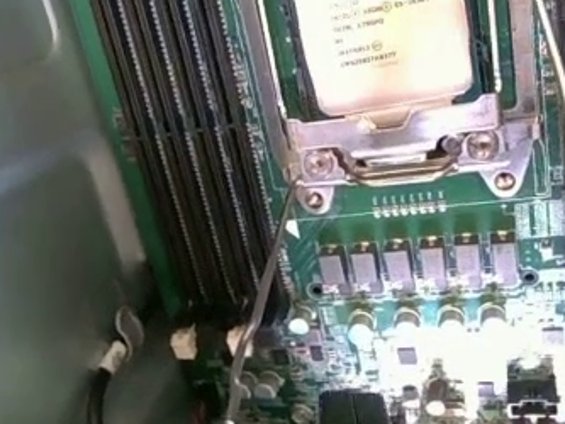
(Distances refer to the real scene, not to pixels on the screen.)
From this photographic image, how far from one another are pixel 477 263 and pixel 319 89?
69 mm

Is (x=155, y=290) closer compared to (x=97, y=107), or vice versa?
(x=97, y=107)

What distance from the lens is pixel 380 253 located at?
20.9 cm

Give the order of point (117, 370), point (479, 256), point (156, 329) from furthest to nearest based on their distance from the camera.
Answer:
1. point (156, 329)
2. point (117, 370)
3. point (479, 256)

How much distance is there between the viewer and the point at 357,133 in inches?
7.39

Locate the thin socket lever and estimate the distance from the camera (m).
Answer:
(548, 33), 0.169 m

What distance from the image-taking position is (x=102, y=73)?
20.9 cm

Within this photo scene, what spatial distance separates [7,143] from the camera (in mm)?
178

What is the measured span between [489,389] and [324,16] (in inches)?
5.17

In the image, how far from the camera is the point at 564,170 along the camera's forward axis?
0.18m

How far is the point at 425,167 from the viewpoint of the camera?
0.19 m

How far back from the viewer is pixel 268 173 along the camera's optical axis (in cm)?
21.0

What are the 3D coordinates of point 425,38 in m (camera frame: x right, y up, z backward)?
(0.037, 0.045, -0.172)

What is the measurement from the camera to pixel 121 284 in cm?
22.6

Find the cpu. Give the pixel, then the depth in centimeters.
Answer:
[379,24], 17.4 centimeters

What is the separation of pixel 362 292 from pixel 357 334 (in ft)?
0.05

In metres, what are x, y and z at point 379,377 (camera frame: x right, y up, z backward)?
(0.034, -0.057, -0.229)

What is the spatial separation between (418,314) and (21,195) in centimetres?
12.4

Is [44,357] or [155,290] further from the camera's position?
[155,290]
